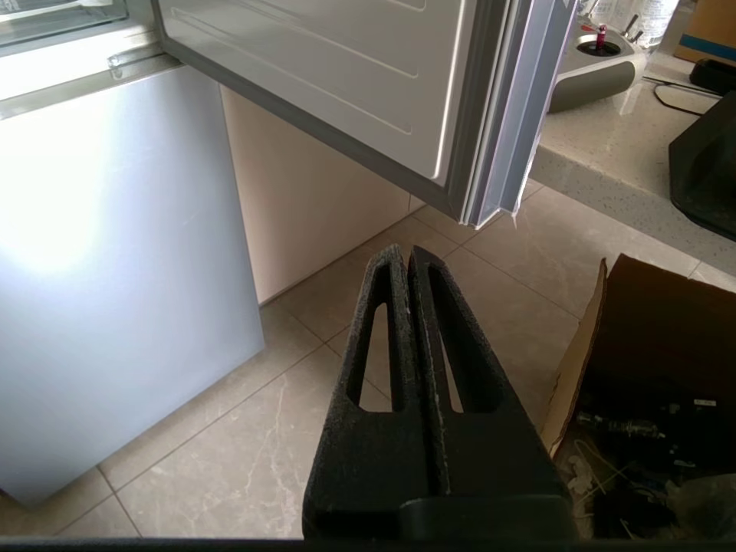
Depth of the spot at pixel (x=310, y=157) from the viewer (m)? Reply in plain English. Close to 1.182m.
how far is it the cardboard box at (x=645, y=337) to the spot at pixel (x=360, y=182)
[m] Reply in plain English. The distance is about 0.811m.
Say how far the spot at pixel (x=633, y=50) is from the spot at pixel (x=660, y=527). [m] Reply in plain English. Best guess: 0.982m.
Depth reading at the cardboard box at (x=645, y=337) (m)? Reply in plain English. That's 1.166m.
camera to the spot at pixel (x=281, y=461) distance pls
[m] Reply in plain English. Around 1.143m.
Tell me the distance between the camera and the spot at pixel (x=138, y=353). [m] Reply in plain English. The spot at pixel (x=138, y=353) sits about 1.012m away.
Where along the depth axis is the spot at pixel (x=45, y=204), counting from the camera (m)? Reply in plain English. Its depth is about 0.728m.
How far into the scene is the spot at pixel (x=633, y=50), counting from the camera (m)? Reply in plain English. I'd say 0.562m.
